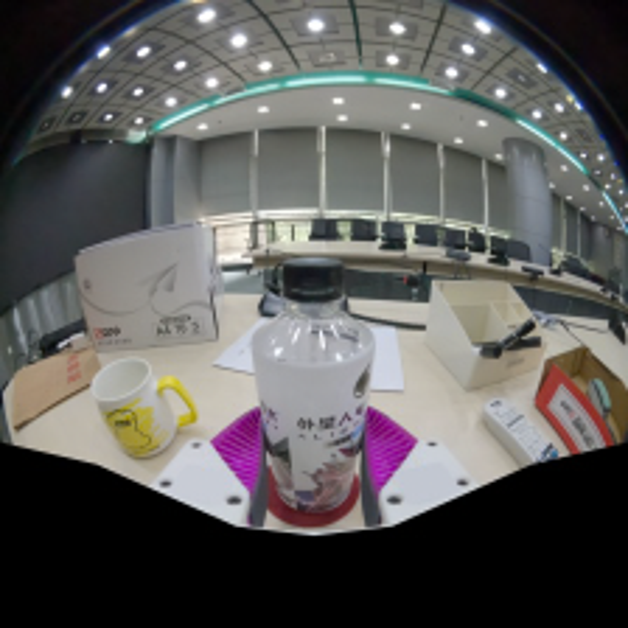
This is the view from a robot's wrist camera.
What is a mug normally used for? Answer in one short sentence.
It is used for drinking beverages such as coffee or tea.
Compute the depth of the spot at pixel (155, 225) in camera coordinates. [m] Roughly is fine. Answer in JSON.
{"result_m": 3.5}
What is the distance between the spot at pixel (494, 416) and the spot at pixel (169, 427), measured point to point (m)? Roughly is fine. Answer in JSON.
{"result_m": 0.4}
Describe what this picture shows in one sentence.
A gripper is around a clear bottle with a black lid on a table that also holds a mug, boxes and papers, in a large room with rows of ceiling lights.
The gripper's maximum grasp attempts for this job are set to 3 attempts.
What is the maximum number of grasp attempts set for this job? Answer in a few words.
3 attempts
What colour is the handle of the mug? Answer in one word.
Yellow
